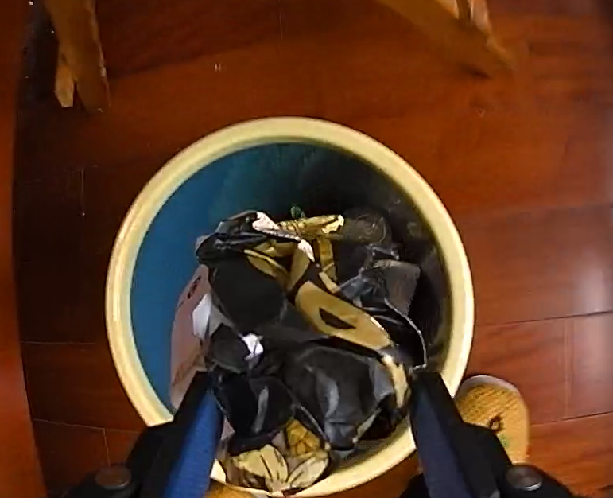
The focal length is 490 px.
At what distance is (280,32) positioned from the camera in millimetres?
553

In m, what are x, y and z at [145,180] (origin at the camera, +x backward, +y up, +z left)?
(-0.584, 0.087, 0.203)

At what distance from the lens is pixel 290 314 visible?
0.108 m

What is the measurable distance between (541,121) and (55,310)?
0.666 m

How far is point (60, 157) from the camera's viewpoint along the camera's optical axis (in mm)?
615

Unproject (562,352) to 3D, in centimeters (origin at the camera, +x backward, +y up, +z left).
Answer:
(-47.7, -11.3, -28.3)

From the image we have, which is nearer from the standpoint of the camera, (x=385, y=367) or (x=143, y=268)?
(x=385, y=367)

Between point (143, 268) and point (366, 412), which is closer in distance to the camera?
point (366, 412)

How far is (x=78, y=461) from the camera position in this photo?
0.604 meters

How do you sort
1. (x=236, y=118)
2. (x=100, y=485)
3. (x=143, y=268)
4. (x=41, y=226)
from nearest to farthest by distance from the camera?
(x=100, y=485), (x=143, y=268), (x=236, y=118), (x=41, y=226)

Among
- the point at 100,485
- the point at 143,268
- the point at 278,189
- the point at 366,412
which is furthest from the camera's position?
the point at 278,189

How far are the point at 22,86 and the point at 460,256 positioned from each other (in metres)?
0.699

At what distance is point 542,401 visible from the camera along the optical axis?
1.575 ft

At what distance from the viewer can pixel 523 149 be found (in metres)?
0.492

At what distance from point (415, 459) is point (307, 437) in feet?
1.571

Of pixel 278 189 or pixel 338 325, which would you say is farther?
pixel 278 189

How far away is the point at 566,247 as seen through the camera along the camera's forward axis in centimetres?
48.0

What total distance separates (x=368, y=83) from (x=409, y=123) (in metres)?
0.067

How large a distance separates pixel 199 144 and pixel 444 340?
0.197 metres

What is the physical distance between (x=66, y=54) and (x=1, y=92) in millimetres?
104

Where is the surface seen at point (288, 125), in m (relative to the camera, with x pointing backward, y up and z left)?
(-0.290, 0.075, 0.011)

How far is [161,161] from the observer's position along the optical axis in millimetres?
580

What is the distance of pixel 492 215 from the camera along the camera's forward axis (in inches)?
19.62
